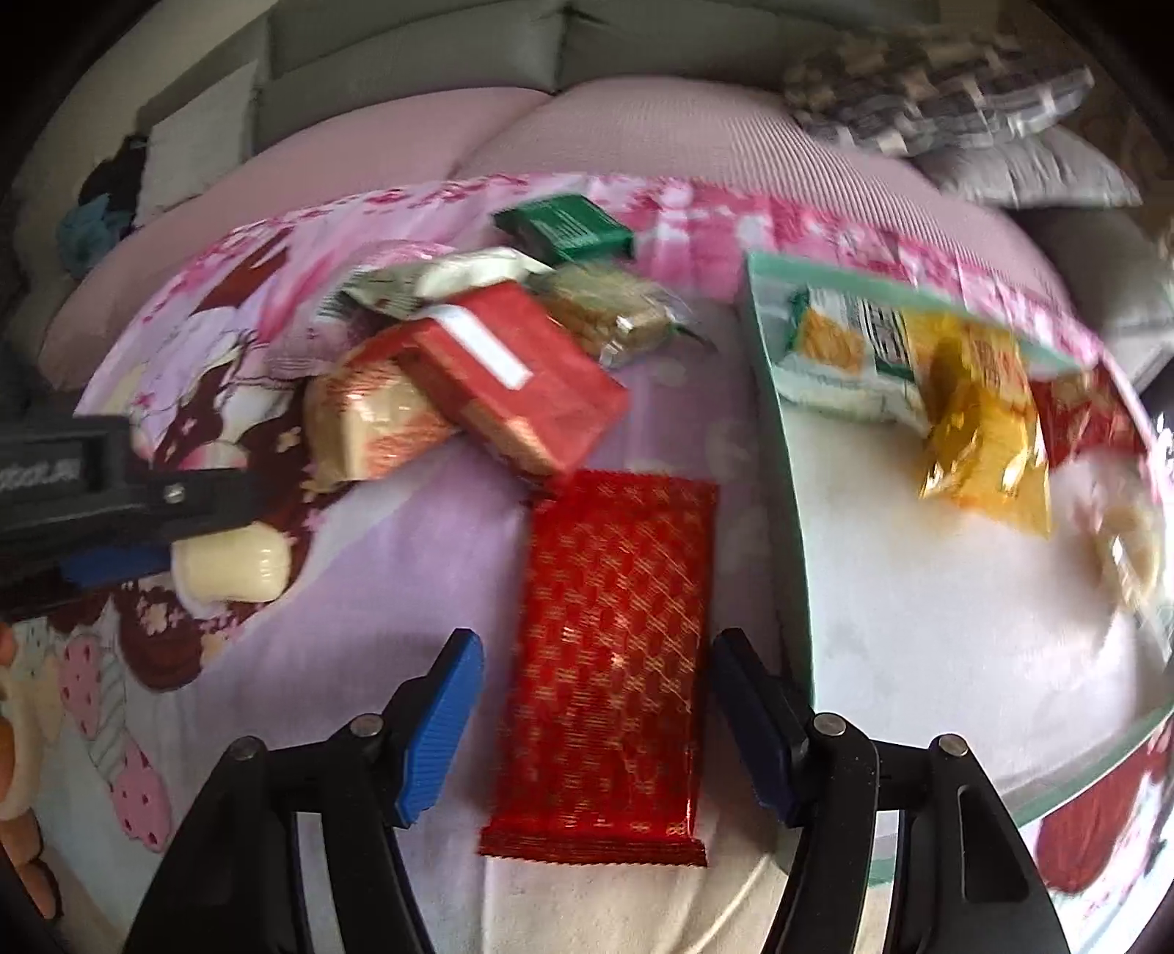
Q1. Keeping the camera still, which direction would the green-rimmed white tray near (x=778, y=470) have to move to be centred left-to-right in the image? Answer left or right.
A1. left

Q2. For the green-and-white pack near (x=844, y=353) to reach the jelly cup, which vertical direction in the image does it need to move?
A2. down

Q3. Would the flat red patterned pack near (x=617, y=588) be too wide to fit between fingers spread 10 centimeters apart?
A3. no

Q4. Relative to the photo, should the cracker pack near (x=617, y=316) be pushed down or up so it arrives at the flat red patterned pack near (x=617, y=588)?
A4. down

